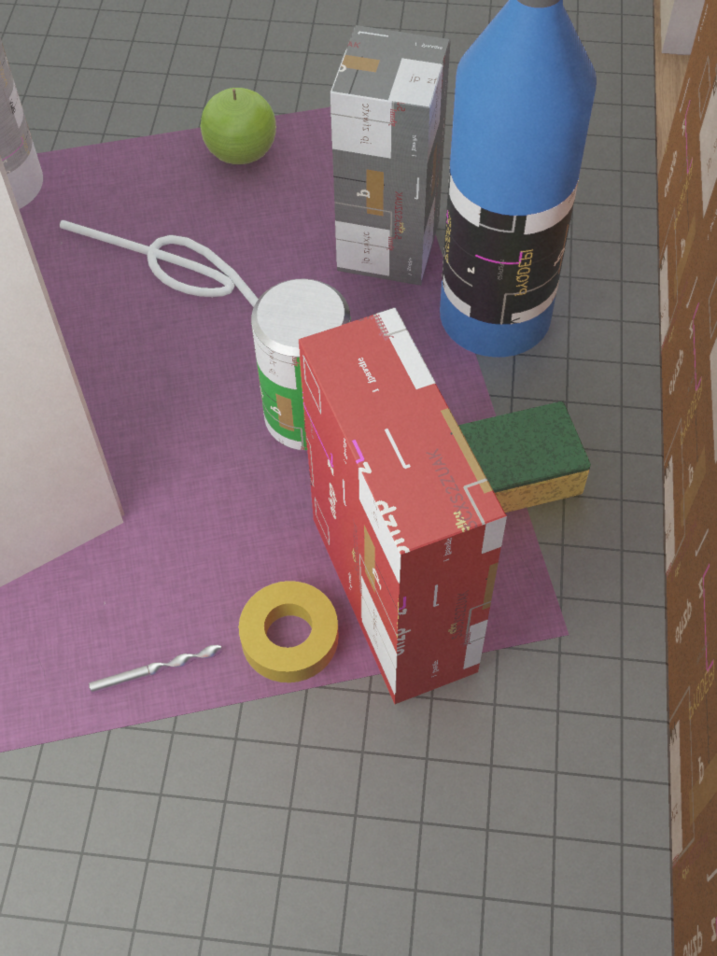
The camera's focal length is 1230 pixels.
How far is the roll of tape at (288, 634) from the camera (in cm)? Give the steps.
Actual size ≈ 6.8 cm
Opposite edges: (288, 581), (288, 681)
Size in the image = 681 - 581 = 100 px
Distance = focal length * actual size / size in the image = 1230 * 6.8 / 100 = 83.6 cm
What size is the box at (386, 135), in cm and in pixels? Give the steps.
Actual size ≈ 19.5 cm
Opposite edges: (377, 277), (393, 30)
Size in the image = sqrt((393 - 377)^2 + (277 - 30)^2) = 248 px
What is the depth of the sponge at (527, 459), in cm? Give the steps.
Actual size ≈ 6.7 cm
Opposite edges: (516, 411), (538, 503)
Size in the image = sqrt((538 - 516)^2 + (503 - 411)^2) = 95 px
Distance = focal length * actual size / size in the image = 1230 * 6.7 / 95 = 86.7 cm
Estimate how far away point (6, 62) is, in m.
0.950
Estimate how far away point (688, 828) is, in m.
1.263
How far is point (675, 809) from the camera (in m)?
1.334
